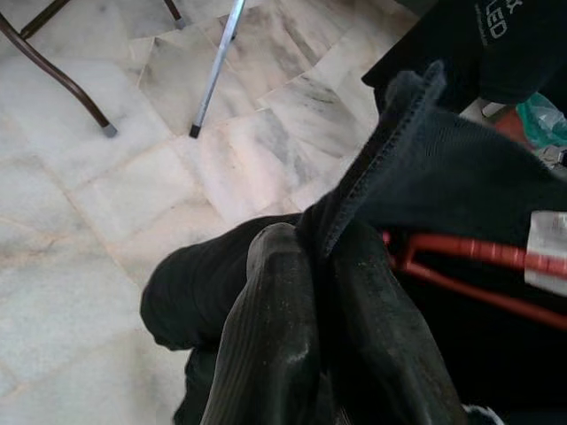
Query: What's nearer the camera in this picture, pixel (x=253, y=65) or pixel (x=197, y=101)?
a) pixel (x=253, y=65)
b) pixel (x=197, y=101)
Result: b
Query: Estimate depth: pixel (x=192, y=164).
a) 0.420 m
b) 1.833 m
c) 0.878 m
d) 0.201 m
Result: c
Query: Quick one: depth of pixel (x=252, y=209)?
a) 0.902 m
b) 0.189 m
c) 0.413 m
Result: a
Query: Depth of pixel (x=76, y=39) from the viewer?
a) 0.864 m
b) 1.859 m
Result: a
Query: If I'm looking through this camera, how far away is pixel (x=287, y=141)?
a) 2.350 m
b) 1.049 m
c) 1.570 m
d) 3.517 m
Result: b
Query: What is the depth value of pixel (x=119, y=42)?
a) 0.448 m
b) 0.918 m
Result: b
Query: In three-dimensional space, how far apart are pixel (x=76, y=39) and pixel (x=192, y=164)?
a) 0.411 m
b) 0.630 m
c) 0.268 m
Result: a
